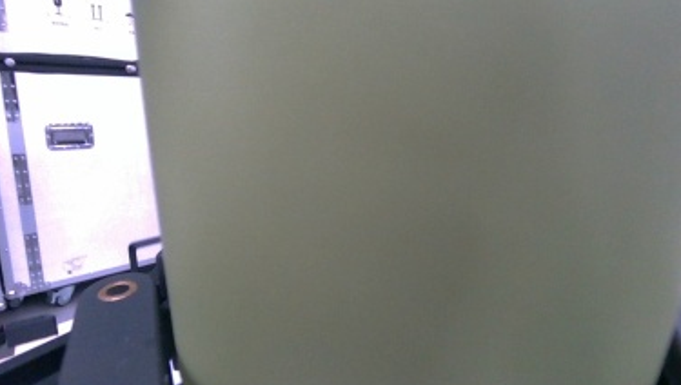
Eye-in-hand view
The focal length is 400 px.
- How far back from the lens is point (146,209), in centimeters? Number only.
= 179.2
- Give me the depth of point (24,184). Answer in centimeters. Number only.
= 148.3
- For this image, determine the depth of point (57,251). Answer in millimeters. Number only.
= 1605
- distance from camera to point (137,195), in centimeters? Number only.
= 175.8
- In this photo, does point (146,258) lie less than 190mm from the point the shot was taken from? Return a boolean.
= False
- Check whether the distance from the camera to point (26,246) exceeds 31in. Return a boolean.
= True
